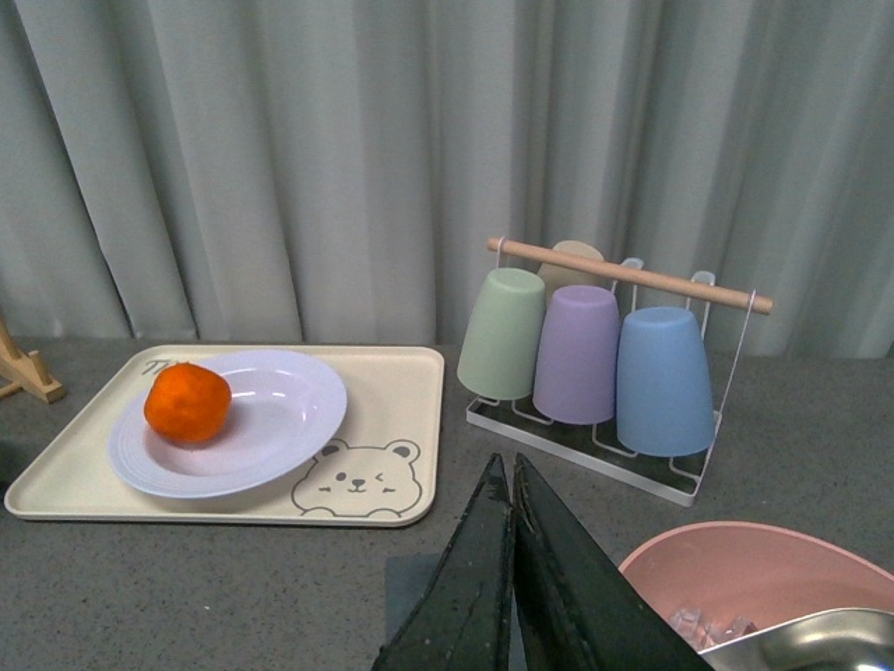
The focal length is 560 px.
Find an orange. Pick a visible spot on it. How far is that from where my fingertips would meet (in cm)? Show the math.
Where the fingertips would meet: at (491, 467), depth ≈ 10.0 cm
Orange: at (187, 404), depth ≈ 51.2 cm
Ahead = object depth - fingertip depth = 51.2 - 10.0 = 41.2 cm
Right of the fingertips ≈ -24.8 cm
Down from the fingertips ≈ 3.5 cm
Distance = sqrt(ahead^2 + right^2 + down^2) = sqrt(41.2^2 + (-24.8)^2 + 3.5^2) = 48.2 cm
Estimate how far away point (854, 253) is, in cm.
65.4
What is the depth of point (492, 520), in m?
0.08
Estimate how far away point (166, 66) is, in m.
0.53
